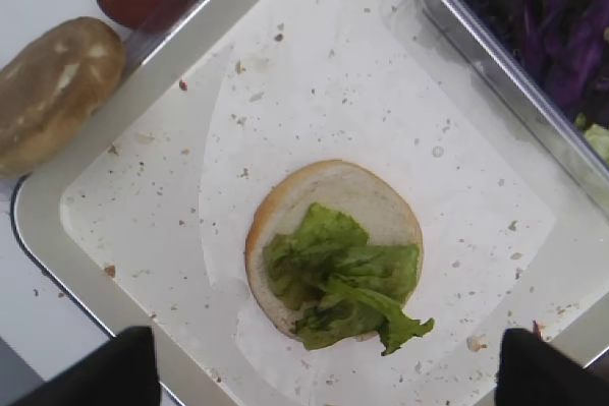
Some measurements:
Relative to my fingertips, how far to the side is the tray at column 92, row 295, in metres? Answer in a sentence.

The TCP must translate sideways to align with the tray at column 92, row 295, by 0.117 m left.

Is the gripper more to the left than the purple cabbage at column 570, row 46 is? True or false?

True.

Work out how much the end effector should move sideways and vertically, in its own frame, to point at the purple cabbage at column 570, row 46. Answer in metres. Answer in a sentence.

To center the purple cabbage at column 570, row 46 on the tool axis, the gripper moves 0.115 m right and 0.067 m up.

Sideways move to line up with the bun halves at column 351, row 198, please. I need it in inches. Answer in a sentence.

The off-center distance of the bun halves at column 351, row 198 from the gripper centerline is 0.5 in right.

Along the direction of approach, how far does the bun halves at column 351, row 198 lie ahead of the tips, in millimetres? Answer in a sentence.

The approach-axis offset between the TCP and the bun halves at column 351, row 198 is 137 mm.

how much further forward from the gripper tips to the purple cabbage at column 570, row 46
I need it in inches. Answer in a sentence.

Measured along the approach axis, the fingertips are short of the purple cabbage at column 570, row 46 by 5.9 in.

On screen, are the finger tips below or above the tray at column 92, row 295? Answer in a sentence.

In the image, the finger tips are below the tray at column 92, row 295.

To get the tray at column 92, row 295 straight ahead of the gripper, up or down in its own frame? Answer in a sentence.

In the gripper's own frame, the vertical direction toward the tray at column 92, row 295 is down.

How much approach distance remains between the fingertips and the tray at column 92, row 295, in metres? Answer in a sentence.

The forward offset of the tray at column 92, row 295 from the gripper's fingertips along the approach axis is 0.122 m.

